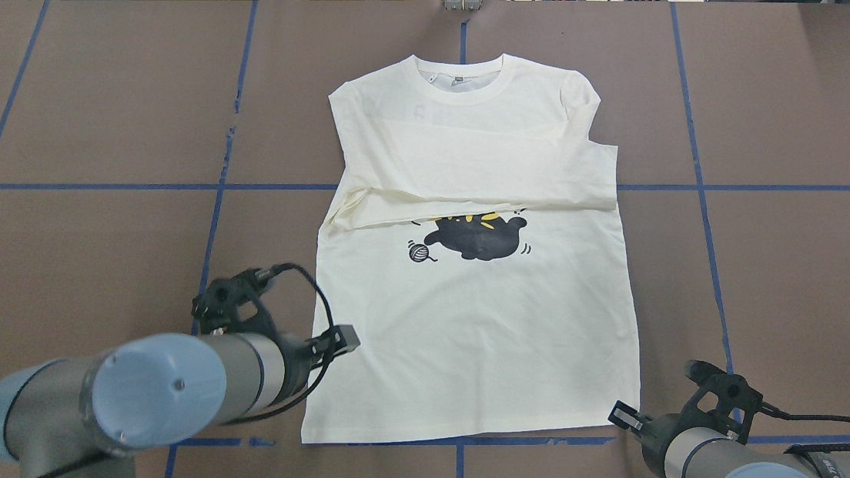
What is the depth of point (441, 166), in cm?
90.4
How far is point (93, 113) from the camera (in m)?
0.94
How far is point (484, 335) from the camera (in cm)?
81.2
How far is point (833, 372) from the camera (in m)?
0.80
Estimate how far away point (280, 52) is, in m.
0.98
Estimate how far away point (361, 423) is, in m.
0.76
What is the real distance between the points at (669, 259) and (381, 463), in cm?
53.5
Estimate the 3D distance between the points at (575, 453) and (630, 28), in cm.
77.6
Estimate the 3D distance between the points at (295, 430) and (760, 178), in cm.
83.9
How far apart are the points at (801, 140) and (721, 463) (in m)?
0.71
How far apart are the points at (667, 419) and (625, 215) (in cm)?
38.8
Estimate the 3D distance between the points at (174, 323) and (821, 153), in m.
1.10
